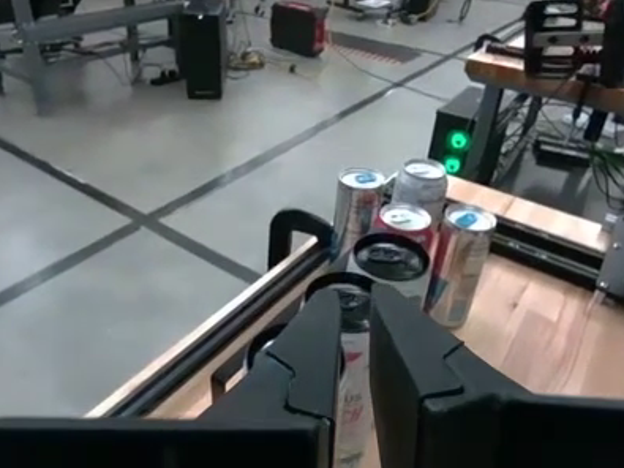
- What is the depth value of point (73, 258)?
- About 1.99 meters
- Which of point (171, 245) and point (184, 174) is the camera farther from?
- Point (184, 174)
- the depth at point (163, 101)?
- About 3.50 meters
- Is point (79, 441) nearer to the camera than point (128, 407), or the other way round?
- Point (79, 441)
